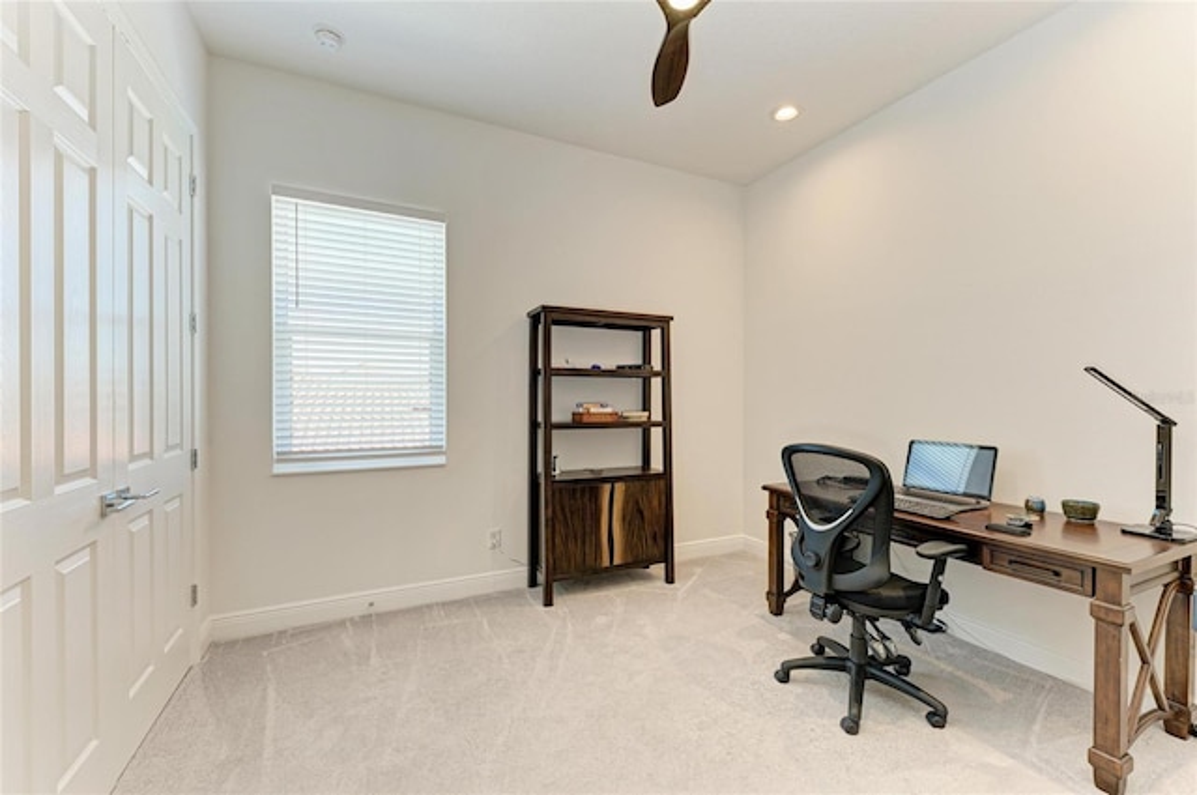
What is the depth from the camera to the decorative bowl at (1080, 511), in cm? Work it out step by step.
Edges: (1061, 507), (1099, 511)
True span across the line of sight ≈ 16.0 cm
Span in pixels = √((1099 − 1061)² + (511 − 507)²) = 38 px
Focal length ≈ 520 px
Distance = focal length × true span ÷ span in pixels = 520 × 16.0 ÷ 38 = 218.9 cm
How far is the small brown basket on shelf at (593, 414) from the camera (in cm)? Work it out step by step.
Edges: (571, 413), (620, 413)
True span across the line of sight ≈ 32.9 cm
Span in pixels = 620 − 571 = 49 px
Distance = focal length × true span ÷ span in pixels = 520 × 32.9 ÷ 49 = 349.1 cm
